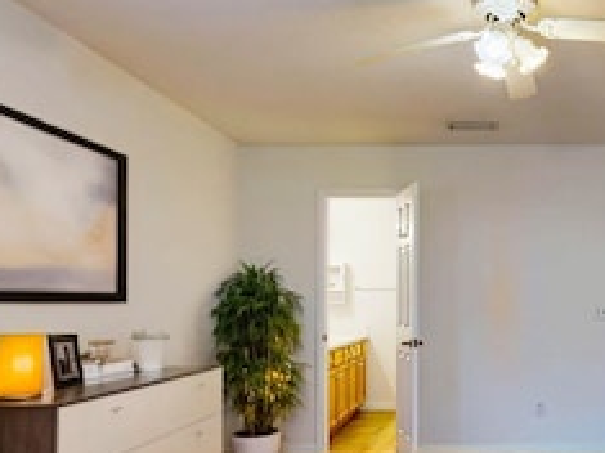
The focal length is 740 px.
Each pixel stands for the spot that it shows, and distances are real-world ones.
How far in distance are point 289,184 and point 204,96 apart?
1410 mm

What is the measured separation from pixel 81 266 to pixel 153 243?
0.80 m

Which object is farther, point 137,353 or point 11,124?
point 137,353

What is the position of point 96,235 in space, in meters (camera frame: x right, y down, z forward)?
(-0.97, 0.06, 4.05)

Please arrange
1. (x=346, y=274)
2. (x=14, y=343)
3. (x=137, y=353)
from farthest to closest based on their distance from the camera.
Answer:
1. (x=346, y=274)
2. (x=137, y=353)
3. (x=14, y=343)

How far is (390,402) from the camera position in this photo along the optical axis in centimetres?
797

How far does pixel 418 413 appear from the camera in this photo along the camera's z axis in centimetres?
546

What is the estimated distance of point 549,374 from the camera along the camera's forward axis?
536 cm

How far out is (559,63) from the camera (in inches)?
144

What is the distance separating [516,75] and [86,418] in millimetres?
2162

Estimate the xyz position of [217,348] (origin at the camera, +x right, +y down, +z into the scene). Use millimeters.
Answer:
(-562, 890, 5527)

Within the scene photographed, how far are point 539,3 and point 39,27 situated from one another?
2162 millimetres

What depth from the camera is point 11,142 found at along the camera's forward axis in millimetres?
3465

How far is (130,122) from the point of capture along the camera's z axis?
441 cm

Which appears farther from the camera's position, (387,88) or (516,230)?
(516,230)

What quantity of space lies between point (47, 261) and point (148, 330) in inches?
41.9

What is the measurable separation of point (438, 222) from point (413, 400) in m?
1.39

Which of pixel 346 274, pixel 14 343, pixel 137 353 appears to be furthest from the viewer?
pixel 346 274

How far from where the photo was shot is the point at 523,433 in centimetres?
536

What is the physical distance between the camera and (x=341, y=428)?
6.89 metres

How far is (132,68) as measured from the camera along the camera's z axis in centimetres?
429

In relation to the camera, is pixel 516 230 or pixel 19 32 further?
pixel 516 230

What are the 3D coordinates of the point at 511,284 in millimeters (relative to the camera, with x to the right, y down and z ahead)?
(1613, 445, 5503)
